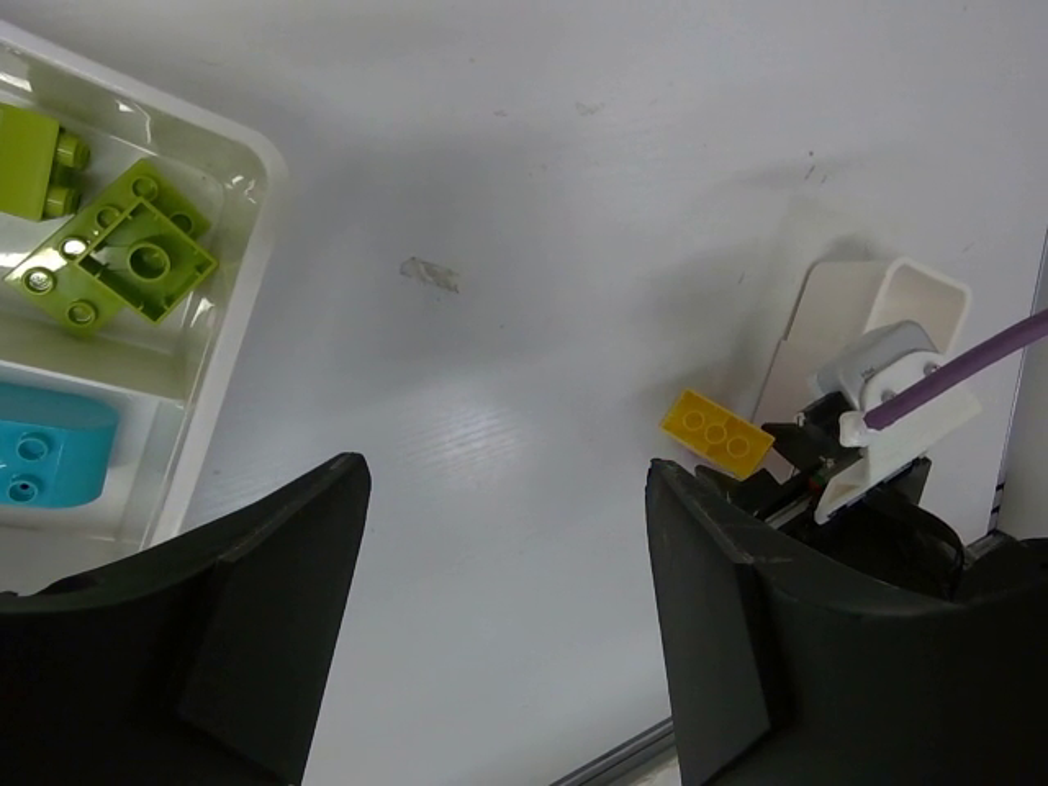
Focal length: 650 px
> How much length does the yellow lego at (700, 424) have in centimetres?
6.1 centimeters.
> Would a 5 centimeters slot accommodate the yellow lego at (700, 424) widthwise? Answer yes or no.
Yes.
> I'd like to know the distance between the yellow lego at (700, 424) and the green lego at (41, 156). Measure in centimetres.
34.4 centimeters.
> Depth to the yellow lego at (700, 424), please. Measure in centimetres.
40.3 centimeters.
